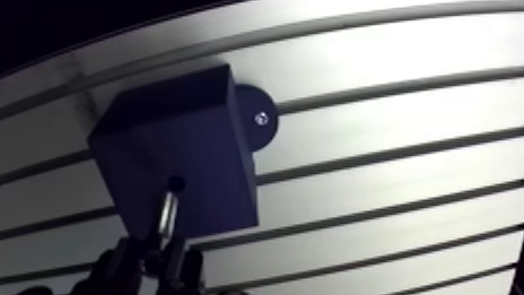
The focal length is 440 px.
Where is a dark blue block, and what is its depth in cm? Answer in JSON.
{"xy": [168, 132], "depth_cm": 21.0}
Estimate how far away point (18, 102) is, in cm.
27.4
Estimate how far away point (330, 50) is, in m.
0.251
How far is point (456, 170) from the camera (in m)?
0.299
